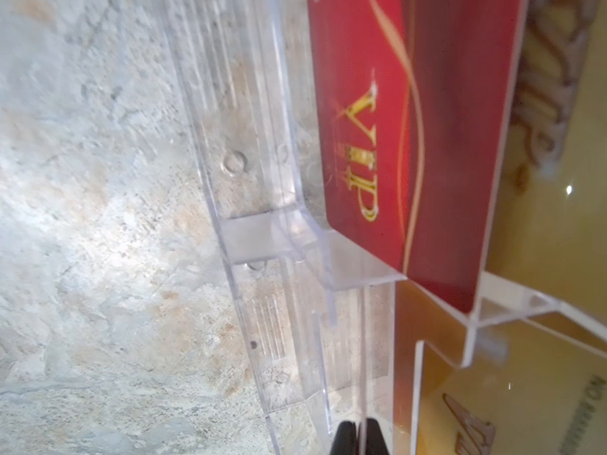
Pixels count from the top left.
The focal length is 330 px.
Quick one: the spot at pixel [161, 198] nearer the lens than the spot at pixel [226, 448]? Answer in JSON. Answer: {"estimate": true}
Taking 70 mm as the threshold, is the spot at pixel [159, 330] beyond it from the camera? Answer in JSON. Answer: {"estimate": true}
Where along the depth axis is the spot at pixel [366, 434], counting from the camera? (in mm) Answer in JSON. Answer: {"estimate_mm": 77}
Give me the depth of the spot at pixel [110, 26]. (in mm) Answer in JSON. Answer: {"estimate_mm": 99}
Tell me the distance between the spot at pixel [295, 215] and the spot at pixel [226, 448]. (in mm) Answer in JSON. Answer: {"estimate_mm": 127}
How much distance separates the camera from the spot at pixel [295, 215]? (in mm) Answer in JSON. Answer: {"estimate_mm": 125}
